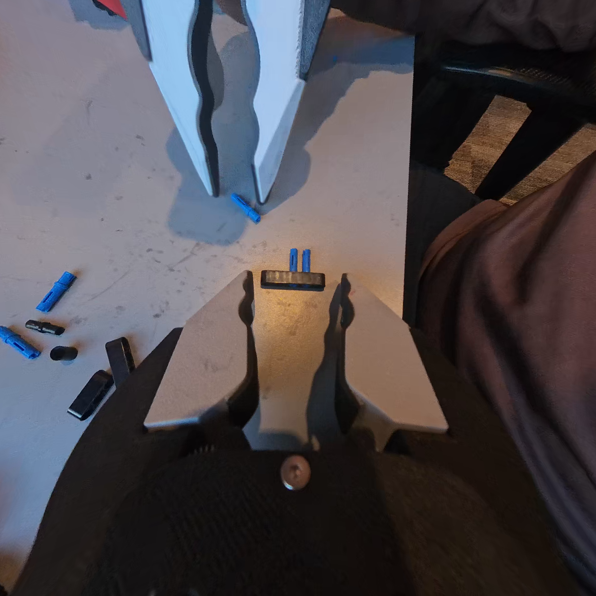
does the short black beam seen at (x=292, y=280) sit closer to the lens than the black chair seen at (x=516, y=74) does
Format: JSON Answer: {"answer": true}
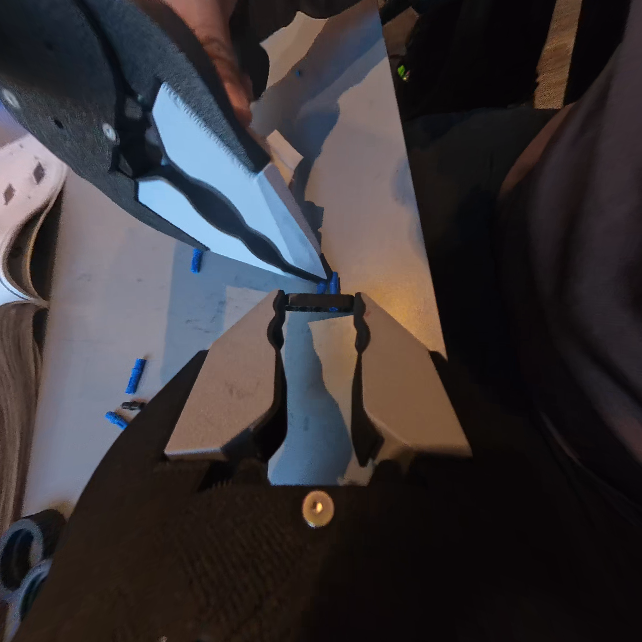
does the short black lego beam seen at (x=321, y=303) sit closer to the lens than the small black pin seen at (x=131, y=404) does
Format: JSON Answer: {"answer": true}
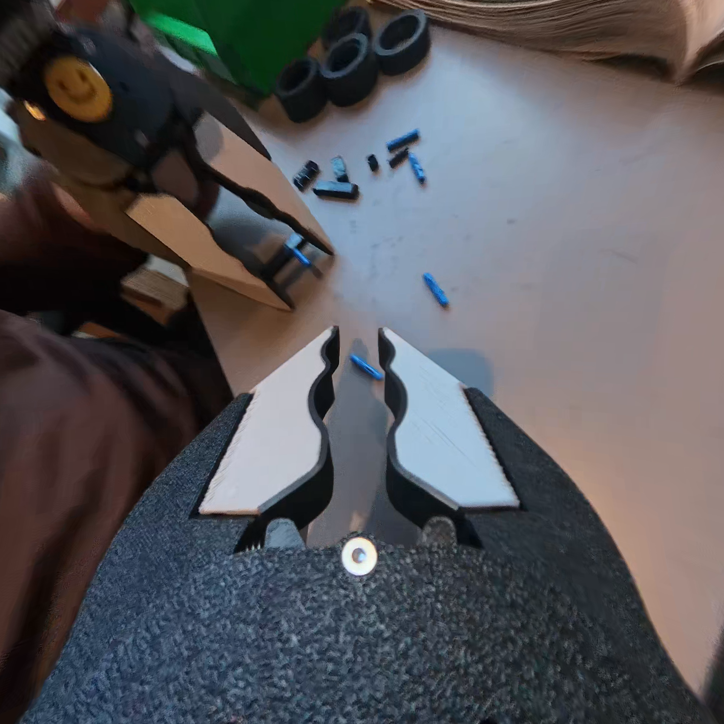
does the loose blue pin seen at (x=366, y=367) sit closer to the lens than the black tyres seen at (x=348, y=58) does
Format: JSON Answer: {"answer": true}
